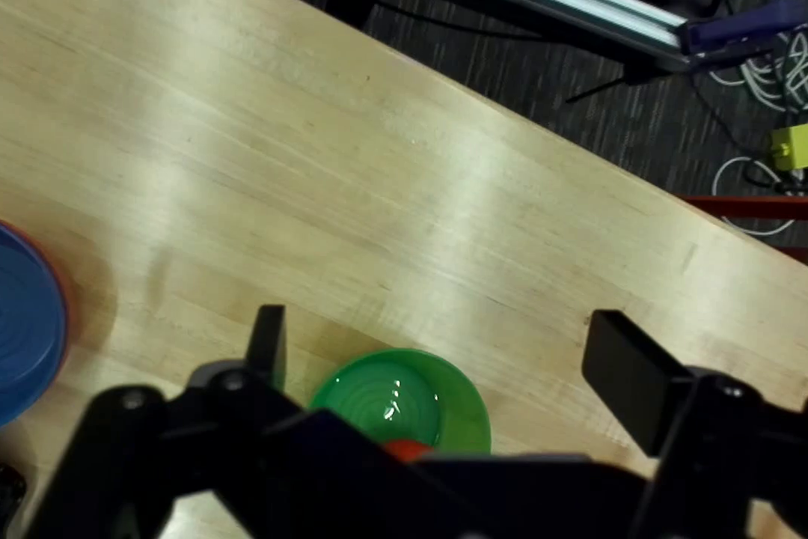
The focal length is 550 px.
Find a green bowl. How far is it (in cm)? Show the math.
Location: (461, 397)
Edge pixels: (320, 385), (486, 410)
Span in pixels = sqrt((486 - 320)^2 + (410 - 385)^2) = 168 px
Real span: about 11.2 cm
Distance from the camera = focal length * real span / span in pixels = 550 * 11.2 / 168 = 36.7 cm
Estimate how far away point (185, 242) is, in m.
0.35
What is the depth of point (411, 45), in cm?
137.4
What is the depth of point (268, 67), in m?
0.35
